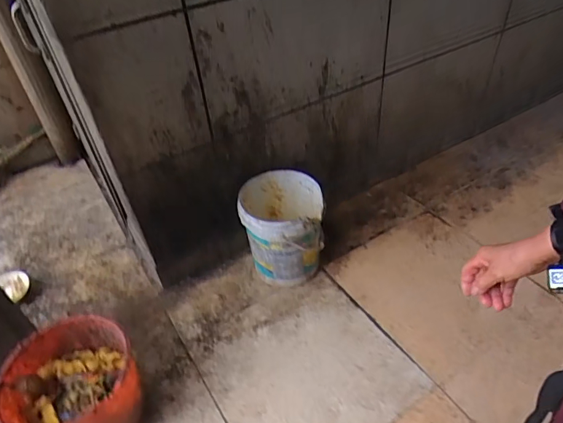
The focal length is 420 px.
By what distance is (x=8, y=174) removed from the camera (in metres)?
2.448

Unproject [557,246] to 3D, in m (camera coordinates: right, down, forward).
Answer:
(0.351, 0.044, 0.536)

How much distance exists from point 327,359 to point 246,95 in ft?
3.201

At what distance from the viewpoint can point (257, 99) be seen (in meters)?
1.534

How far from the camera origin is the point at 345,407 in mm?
1345

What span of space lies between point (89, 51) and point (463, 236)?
1.604m

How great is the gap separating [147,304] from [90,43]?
1043mm

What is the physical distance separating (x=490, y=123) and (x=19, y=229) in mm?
2720

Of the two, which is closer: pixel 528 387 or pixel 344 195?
pixel 528 387

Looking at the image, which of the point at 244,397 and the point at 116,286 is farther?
the point at 116,286

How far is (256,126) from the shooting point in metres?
1.590

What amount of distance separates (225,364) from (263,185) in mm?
692

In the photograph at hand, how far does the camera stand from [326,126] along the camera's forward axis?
182.0 cm

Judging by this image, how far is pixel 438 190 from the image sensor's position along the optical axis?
2.150 m

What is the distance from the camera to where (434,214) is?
2006 millimetres

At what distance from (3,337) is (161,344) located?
49.4cm

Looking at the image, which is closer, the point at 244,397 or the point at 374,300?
the point at 244,397

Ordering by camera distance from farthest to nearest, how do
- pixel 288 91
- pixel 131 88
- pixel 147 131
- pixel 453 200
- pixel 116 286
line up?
pixel 453 200 → pixel 116 286 → pixel 288 91 → pixel 147 131 → pixel 131 88

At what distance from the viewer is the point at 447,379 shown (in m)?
1.404

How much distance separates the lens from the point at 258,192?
167.7cm

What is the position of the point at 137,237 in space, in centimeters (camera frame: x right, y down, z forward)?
(-62.4, 11.0, 182.3)

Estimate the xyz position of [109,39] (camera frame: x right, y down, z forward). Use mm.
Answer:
(-437, -437, 1072)

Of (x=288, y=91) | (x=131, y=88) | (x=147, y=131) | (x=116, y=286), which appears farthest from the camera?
(x=116, y=286)
